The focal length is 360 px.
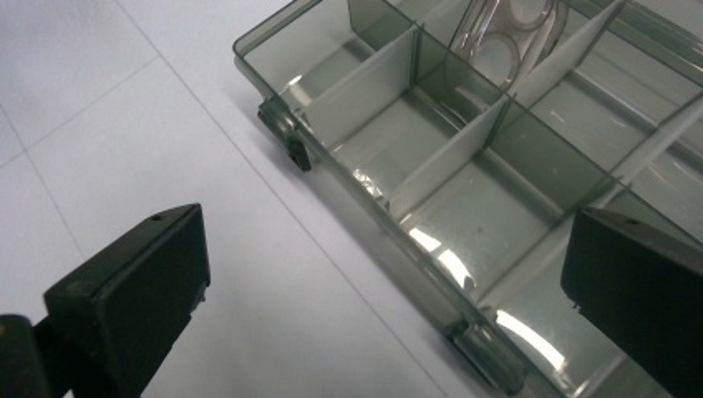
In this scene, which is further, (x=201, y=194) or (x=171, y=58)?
(x=171, y=58)

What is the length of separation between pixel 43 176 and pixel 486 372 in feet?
0.77

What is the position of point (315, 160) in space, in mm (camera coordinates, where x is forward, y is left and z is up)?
(176, 17, 19)

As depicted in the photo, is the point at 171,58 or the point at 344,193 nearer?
the point at 344,193

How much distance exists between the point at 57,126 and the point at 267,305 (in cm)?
16.5

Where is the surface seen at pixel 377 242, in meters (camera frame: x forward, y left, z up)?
(0.161, -0.012, -0.019)

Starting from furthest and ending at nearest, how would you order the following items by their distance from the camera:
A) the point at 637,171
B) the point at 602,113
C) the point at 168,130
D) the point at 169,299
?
the point at 168,130, the point at 602,113, the point at 637,171, the point at 169,299

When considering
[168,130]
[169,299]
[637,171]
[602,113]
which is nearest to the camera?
[169,299]

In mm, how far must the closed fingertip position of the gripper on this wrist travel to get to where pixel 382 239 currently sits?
50

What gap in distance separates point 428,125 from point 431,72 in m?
0.03

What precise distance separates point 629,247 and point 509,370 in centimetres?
5.7

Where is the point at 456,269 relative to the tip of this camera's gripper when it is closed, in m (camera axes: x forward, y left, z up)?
(0.040, -0.036, -0.021)

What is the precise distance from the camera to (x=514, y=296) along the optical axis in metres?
0.15

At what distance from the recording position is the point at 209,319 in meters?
0.16

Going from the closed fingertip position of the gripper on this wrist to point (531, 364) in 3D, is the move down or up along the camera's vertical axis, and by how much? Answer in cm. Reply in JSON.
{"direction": "down", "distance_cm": 3.8}

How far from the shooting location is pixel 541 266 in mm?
149

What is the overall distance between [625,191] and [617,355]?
0.214 feet

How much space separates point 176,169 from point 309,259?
0.09 metres

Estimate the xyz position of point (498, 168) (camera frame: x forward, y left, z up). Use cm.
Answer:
(16.3, -6.7, 1.4)

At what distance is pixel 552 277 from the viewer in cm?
14.7

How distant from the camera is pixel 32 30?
0.23 m

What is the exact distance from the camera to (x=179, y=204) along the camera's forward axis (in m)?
0.18

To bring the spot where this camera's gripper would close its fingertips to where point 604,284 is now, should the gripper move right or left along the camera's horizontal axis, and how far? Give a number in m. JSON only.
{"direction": "right", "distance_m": 0.048}

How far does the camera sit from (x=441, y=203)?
16.1 cm

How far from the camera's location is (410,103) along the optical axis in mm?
180

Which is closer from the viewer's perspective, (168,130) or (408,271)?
(408,271)

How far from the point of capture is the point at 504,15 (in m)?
0.15
